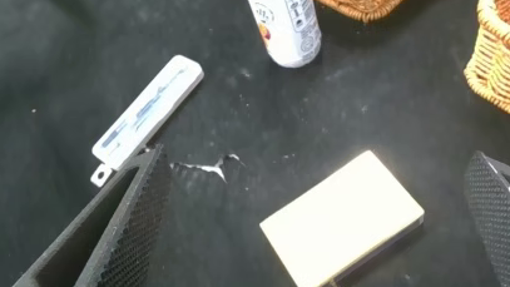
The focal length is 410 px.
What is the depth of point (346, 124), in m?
0.332
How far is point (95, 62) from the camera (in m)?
0.447
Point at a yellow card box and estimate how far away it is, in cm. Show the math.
Pixel: (346, 218)
Endpoints: (283, 262), (398, 183)
Span in the image = sqrt((398 - 283)^2 + (262 - 183)^2) = 140 px
Actual span: about 9.6 cm
Depth = focal length * actual span / span in the image = 410 * 9.6 / 140 = 28.1 cm
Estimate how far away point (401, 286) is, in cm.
26.7
